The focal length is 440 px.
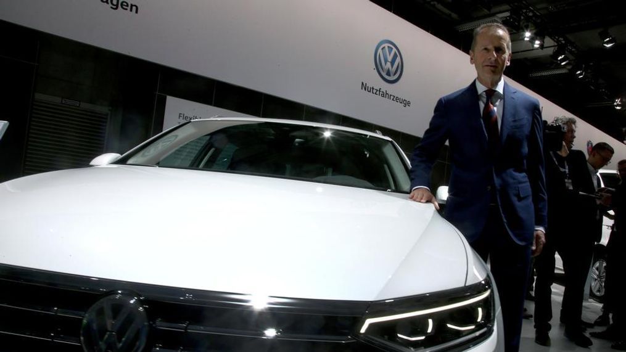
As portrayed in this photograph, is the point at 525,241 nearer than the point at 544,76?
Yes

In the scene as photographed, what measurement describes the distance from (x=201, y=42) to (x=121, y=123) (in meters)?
1.45

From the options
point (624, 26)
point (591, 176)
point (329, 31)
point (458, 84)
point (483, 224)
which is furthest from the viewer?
point (624, 26)

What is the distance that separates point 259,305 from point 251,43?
456 centimetres

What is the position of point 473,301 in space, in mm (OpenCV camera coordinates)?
(326, 256, 892)

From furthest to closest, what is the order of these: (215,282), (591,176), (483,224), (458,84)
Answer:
(458,84), (591,176), (483,224), (215,282)

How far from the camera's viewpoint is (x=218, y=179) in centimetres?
139

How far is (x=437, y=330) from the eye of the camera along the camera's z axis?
82cm

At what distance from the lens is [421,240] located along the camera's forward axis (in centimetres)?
103

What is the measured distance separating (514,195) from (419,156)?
0.38 m

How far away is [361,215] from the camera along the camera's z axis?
1144 mm

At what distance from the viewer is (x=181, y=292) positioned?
29.0 inches

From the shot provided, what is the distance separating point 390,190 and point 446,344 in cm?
94

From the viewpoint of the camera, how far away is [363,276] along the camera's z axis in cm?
82

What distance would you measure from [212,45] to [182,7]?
1.50 feet

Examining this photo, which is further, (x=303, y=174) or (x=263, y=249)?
(x=303, y=174)

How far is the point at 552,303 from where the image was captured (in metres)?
4.75

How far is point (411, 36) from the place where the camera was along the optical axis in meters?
6.84

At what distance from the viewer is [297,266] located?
31.9 inches

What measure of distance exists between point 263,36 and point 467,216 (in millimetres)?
3913

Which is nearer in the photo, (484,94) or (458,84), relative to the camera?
(484,94)

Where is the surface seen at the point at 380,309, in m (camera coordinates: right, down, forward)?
(0.12, 0.24, 0.78)

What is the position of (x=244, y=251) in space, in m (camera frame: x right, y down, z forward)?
(-0.13, 0.14, 0.83)
